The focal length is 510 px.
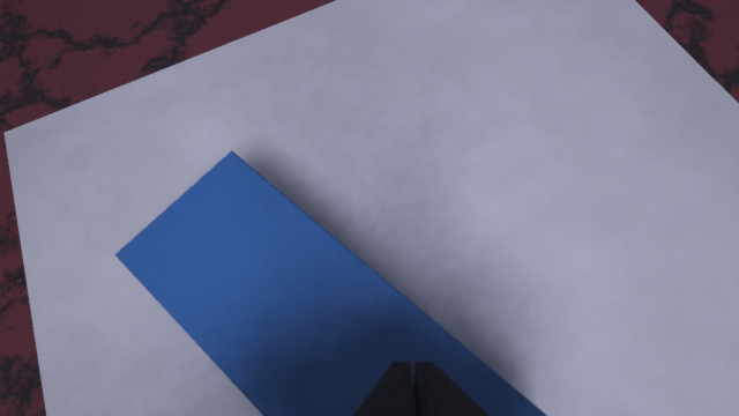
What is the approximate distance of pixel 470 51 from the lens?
29.8cm

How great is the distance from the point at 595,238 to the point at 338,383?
14.6 centimetres

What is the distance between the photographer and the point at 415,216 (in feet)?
0.838

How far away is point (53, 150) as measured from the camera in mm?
292

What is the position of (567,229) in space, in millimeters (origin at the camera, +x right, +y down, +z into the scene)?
(96, 10, 246)

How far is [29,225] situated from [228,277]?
15.4cm

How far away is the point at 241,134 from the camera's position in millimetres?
286

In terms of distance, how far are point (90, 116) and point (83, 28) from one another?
75 millimetres

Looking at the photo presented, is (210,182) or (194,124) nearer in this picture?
(210,182)

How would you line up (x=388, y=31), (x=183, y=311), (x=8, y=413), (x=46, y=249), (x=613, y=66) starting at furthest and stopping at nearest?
(x=388, y=31) > (x=613, y=66) > (x=46, y=249) > (x=8, y=413) > (x=183, y=311)

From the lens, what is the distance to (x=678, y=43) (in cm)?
28.8

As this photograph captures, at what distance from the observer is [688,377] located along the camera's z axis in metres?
0.213

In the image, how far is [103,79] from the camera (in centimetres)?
31.3

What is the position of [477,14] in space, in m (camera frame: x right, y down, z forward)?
(0.066, -0.118, 0.310)

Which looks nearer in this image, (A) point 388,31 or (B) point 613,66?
(B) point 613,66

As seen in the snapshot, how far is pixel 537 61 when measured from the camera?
11.45 inches

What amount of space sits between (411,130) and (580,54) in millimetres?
108
